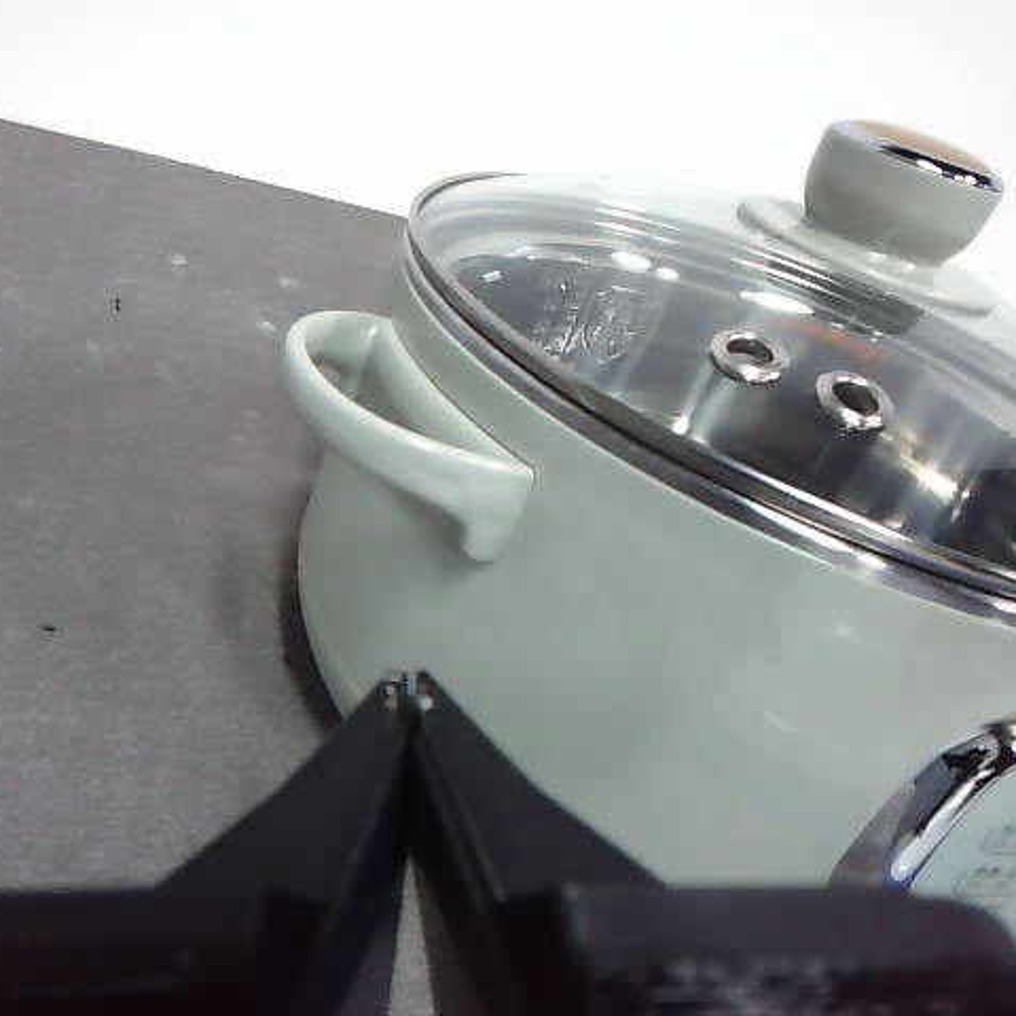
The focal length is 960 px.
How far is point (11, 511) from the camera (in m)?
0.34
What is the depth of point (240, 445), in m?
0.41
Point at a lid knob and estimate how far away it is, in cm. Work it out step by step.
Position in the image: (892, 189)
Opposite edges: (814, 161), (981, 223)
Apparent size = sqrt((981 - 814)^2 + (223 - 161)^2) = 178 px
Actual size ≈ 4.3 cm
Depth = focal length * actual size / apparent size = 960 * 4.3 / 178 = 23.2 cm
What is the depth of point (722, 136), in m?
0.76
